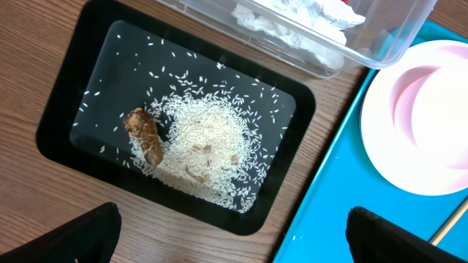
Measured at the fingertips, my distance to the rice is 20.1 cm.
Measured at the fingertips, my distance to the scrap is 20.1 cm.
